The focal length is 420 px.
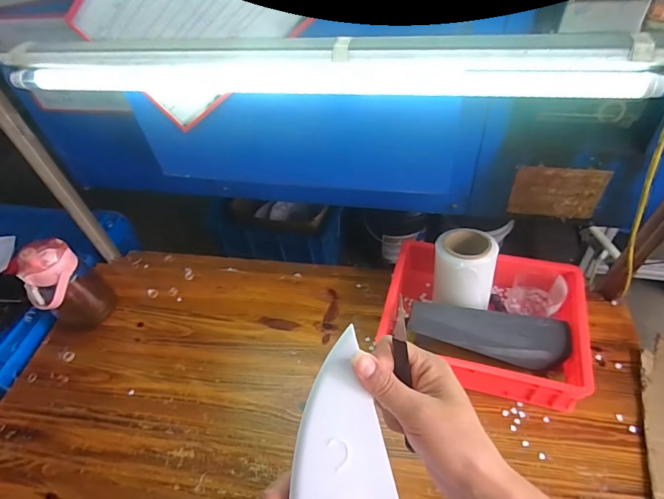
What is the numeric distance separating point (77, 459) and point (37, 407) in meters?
0.16

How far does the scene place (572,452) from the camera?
0.66m

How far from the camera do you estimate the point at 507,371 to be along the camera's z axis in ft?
2.25

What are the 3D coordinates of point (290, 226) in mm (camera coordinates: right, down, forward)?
(-166, -93, 1689)

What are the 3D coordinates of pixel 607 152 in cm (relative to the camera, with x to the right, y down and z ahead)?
(53.8, -18.9, 81.8)

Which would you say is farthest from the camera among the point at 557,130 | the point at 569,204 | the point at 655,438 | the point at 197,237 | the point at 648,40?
the point at 197,237

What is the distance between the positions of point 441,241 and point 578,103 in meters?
0.34

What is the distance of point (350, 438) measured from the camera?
285 millimetres

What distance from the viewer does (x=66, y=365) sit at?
861 millimetres

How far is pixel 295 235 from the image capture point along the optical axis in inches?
66.23

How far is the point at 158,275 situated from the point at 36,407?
34.8cm

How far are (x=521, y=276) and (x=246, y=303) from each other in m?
0.56

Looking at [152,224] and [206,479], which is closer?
[206,479]

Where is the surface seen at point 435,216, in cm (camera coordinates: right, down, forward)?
(41.7, -13.2, 168.7)

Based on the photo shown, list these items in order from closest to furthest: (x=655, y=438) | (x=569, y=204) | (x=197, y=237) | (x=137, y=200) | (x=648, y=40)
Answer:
(x=648, y=40)
(x=655, y=438)
(x=569, y=204)
(x=137, y=200)
(x=197, y=237)

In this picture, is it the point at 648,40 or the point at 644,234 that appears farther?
the point at 644,234

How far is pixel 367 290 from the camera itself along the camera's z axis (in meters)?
0.91

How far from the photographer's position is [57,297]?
81.5 centimetres

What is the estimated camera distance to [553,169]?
2.841 ft

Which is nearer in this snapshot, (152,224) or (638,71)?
(638,71)

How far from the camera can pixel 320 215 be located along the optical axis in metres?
1.70

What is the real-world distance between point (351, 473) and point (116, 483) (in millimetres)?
610

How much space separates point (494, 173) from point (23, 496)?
1062 mm
